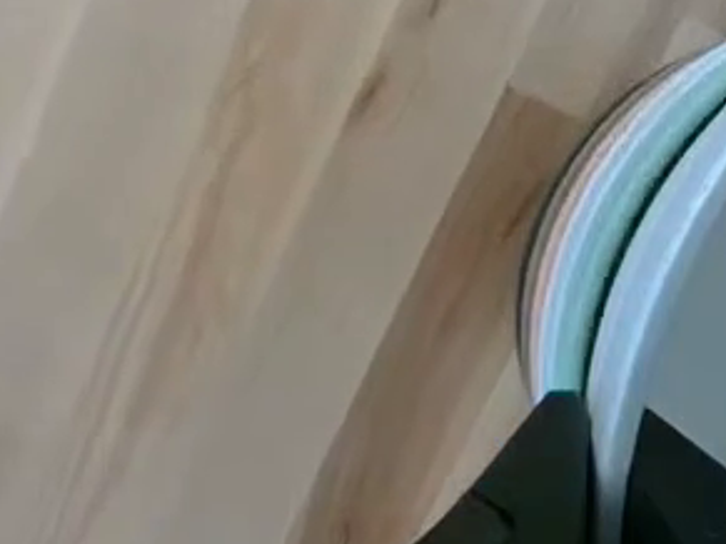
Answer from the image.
Tell which is farther away: the surface at column 108, row 338 or the surface at column 592, row 447.
the surface at column 108, row 338
What is the direct line distance between the surface at column 71, row 41 and the surface at column 455, row 131? Roughly is fine.
roughly 13 centimetres
Please compute the straight-line distance between the surface at column 230, row 66 and the surface at column 592, row 447. Roughly is fine.
roughly 23 centimetres
From where this photo was taken, how far away is the surface at column 230, row 66? Roughly is fine.
roughly 28 centimetres
depth of the surface at column 71, row 41
Roughly is fine.
roughly 29 centimetres
what depth is the surface at column 28, row 163 at
Roughly is fine.
roughly 30 centimetres
Tell me the distance from the viewpoint to the surface at column 455, row 131. Roughly is fine.
roughly 28 centimetres
